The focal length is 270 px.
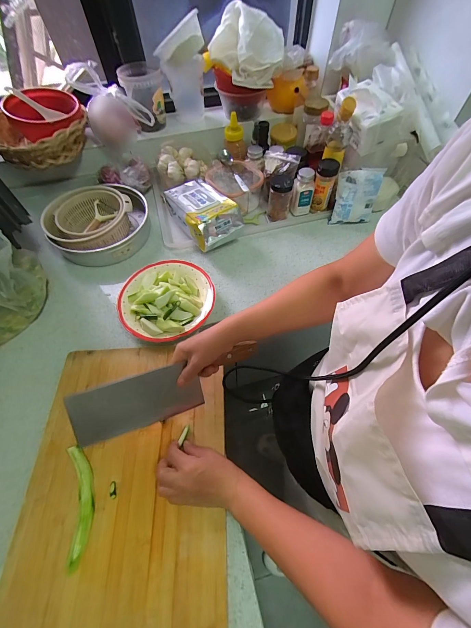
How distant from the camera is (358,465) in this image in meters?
0.217

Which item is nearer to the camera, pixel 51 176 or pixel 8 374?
pixel 8 374

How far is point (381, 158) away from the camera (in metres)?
0.699

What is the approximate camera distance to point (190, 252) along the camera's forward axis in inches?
27.95

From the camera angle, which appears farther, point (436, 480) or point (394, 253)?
point (394, 253)

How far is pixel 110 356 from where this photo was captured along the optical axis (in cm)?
53.7

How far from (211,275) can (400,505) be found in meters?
0.559

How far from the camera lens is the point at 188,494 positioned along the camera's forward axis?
1.254ft

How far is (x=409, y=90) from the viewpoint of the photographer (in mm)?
618

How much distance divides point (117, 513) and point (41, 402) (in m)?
0.255

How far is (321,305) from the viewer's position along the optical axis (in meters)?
0.401

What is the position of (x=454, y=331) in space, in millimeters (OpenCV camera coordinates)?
(149, 12, 183)

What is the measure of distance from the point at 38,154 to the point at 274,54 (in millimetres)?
662

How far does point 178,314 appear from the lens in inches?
22.11

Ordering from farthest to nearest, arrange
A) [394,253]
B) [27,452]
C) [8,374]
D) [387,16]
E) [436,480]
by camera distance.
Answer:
[387,16] > [8,374] > [27,452] > [394,253] > [436,480]

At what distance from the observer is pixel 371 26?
2.135ft

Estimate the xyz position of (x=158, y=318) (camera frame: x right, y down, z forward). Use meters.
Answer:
(-0.157, 0.010, 0.547)

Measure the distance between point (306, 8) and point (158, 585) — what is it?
1.309 metres

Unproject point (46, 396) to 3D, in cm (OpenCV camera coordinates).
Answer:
(-36.5, 15.8, 52.1)

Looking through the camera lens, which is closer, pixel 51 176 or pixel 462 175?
pixel 462 175

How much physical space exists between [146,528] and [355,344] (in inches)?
15.88

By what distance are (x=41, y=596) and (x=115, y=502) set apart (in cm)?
12.8

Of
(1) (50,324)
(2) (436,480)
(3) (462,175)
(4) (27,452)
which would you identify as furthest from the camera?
(1) (50,324)
